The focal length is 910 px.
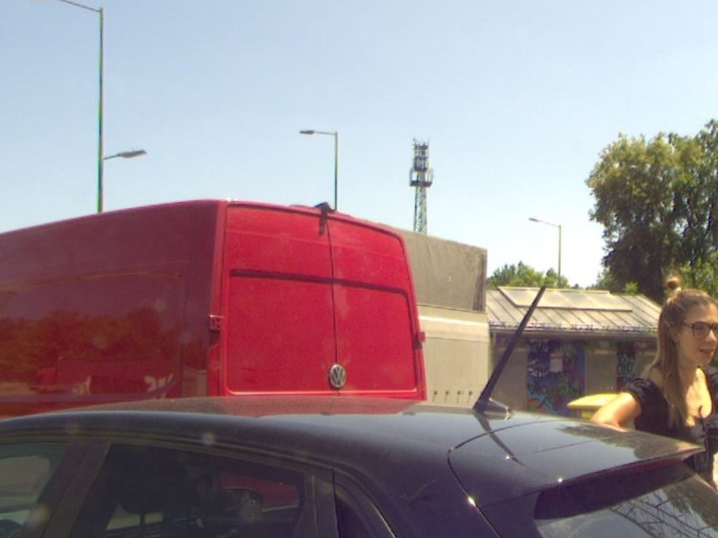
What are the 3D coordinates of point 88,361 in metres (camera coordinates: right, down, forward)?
(-1.59, 0.55, 5.71)

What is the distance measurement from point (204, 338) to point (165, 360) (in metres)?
0.32

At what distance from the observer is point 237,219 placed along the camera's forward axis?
207 inches

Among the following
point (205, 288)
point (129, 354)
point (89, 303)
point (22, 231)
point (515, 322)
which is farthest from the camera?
point (515, 322)

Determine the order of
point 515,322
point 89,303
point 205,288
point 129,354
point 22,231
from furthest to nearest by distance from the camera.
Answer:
point 515,322 > point 22,231 > point 89,303 > point 129,354 > point 205,288

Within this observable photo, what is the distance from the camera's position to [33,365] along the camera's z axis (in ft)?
20.3

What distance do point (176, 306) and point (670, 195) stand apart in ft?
208

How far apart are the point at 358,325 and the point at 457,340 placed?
137 inches

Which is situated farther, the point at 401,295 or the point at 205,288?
the point at 401,295

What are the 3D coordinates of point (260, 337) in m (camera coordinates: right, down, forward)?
(-0.54, 0.37, 5.21)

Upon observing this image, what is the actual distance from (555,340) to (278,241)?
2300 cm

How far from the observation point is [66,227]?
20.4ft

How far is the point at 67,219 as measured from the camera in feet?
20.7

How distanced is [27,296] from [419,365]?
2587 millimetres

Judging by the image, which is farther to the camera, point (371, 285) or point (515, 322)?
point (515, 322)

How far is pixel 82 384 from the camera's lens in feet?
18.9

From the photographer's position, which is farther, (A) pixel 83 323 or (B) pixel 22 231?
(B) pixel 22 231

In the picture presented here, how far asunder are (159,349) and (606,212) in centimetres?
6094

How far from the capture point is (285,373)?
530 cm

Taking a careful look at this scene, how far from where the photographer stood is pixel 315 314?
5.52m

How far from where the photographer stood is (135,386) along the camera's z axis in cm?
535

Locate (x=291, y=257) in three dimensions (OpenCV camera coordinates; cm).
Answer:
(-38, -6, 545)

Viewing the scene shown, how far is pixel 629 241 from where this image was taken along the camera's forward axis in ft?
209
